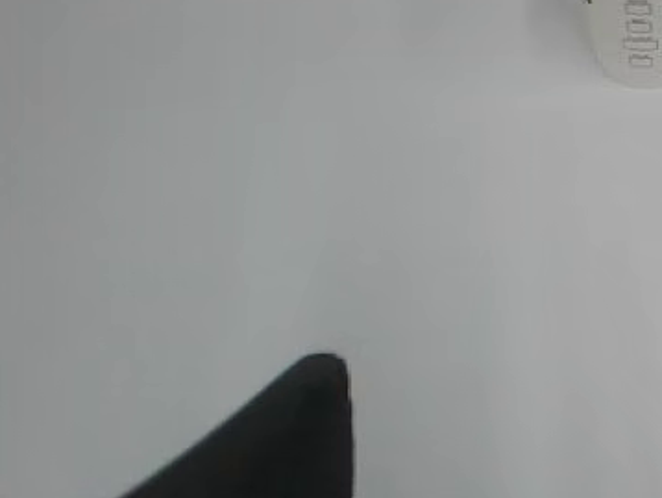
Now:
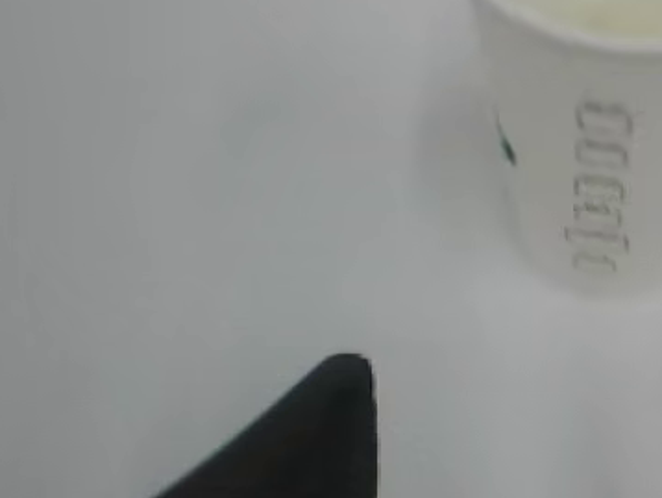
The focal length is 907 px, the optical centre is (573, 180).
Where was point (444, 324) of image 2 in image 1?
[558, 107]
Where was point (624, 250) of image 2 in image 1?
[656, 49]
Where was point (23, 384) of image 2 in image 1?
[338, 152]
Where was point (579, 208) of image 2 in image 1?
[628, 22]
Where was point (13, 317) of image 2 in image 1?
[322, 122]
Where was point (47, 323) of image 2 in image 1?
[341, 123]
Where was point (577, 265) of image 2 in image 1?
[630, 62]
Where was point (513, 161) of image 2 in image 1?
[589, 1]
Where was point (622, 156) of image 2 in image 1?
out of view
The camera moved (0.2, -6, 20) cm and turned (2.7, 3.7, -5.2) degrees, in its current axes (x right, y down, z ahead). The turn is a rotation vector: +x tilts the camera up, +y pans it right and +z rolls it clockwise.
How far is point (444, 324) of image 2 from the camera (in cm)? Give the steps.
Same point in image 1: (558, 107)
Lens distortion: small
Without the rotation = (558, 107) rotated by (-2.7, -3.7, 5.2) degrees = (504, 146)
Parallax in y = 146 - 324 = -178 px
Pixels from centre = 146 - 180 = -34 px
Depth = (focal length * move down - pixels from centre * move ahead) / parallax = (907 * (-6) - (-34) * 20) / (-178) = (-5442 - (-680)) / (-178) = -4762 / (-178) = 26.8 cm
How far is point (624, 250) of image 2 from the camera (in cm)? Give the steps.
Same point in image 1: (656, 49)
Lens distortion: small
Without the rotation = (656, 49) rotated by (-2.7, -3.7, 5.2) degrees = (606, 98)
Parallax in y = 98 - 250 = -152 px
Pixels from centre = 98 - 180 = -82 px
Depth = (focal length * move down - pixels from centre * move ahead) / parallax = (907 * (-6) - (-82) * 20) / (-152) = (-5442 - (-1640)) / (-152) = -3802 / (-152) = 25.0 cm
